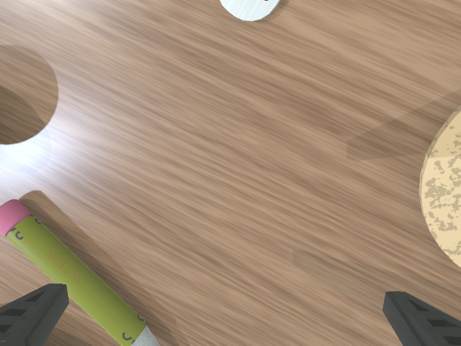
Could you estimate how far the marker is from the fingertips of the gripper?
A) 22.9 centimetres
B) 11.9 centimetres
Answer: B)
